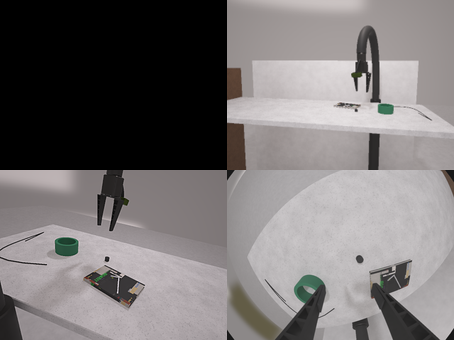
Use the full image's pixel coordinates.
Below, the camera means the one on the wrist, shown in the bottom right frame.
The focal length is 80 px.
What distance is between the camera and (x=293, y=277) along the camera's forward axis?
266 mm

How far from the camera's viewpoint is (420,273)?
253 millimetres

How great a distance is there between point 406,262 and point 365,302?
0.703 ft

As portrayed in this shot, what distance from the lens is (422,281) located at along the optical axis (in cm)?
26.6

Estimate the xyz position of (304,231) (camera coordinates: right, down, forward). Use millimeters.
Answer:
(-103, -68, 221)

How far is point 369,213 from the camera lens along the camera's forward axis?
0.203 metres

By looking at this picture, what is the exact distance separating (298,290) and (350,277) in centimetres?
17.8

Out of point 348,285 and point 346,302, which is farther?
point 346,302

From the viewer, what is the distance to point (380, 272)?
23.8 cm

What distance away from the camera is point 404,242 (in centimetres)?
22.1

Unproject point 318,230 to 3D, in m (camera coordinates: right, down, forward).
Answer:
(-0.061, -0.068, 0.220)

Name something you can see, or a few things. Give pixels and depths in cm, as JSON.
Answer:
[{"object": "book", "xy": [388, 272], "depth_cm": 23.9}, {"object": "hex key", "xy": [395, 278], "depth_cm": 24.1}, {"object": "cap", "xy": [359, 259], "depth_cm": 22.3}]

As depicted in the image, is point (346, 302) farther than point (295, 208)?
Yes

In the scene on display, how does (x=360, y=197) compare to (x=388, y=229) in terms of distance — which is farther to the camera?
(x=388, y=229)

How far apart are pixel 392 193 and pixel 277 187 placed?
173.0cm

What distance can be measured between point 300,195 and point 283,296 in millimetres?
417

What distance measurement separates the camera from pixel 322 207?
0.202 meters

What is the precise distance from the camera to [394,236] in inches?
8.57
